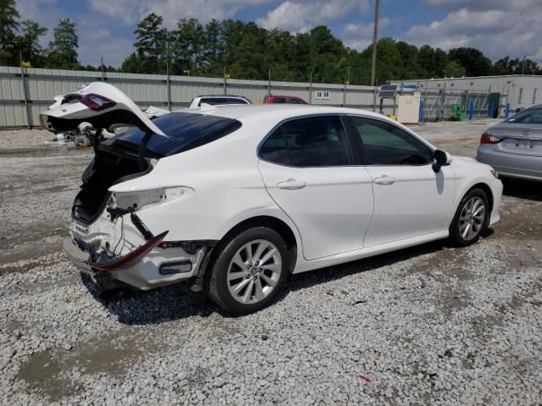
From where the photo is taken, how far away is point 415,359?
3108 millimetres

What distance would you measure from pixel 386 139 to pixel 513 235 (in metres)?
2.76

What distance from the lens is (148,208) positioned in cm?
303

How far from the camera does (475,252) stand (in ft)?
17.2

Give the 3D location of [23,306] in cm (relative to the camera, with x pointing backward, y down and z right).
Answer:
(-367, 84, -201)

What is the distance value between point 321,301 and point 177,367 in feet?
4.69

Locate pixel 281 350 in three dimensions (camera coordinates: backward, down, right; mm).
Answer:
(-3158, 1030, 72)

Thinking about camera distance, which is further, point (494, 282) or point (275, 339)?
point (494, 282)

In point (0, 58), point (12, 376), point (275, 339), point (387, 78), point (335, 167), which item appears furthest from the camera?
point (387, 78)

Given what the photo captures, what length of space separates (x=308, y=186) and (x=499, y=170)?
5.36 metres

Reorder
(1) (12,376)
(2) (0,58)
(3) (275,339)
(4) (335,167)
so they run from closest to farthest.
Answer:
(1) (12,376)
(3) (275,339)
(4) (335,167)
(2) (0,58)

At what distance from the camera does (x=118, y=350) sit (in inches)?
123

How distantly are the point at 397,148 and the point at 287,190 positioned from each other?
5.11 feet

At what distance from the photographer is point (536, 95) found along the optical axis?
43626 mm

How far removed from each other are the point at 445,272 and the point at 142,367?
3138mm

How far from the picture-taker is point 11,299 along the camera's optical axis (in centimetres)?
377

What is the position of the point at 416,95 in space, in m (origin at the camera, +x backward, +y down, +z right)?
(-27.65, -6.52, 8.82)

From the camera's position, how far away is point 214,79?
21.8 m

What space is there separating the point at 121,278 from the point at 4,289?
5.09 ft

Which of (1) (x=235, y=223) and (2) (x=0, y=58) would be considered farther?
(2) (x=0, y=58)

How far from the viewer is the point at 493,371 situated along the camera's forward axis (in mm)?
3018

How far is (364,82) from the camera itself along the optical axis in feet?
167
